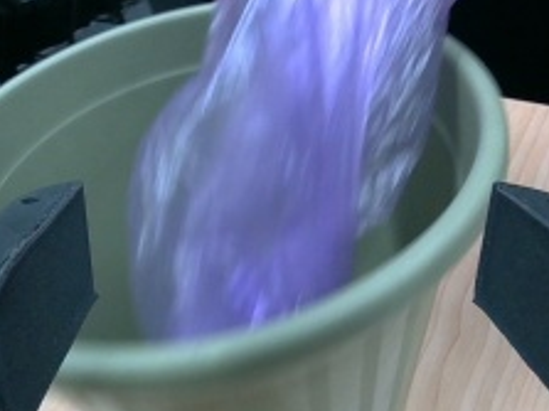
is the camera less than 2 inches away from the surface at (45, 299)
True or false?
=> false
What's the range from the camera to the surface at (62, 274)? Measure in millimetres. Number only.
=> 89
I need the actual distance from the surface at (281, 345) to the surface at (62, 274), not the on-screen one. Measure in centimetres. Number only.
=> 6.0
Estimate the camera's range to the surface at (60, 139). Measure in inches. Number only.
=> 10.4
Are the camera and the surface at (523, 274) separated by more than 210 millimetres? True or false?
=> false
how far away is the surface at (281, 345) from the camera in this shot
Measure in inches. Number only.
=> 5.1
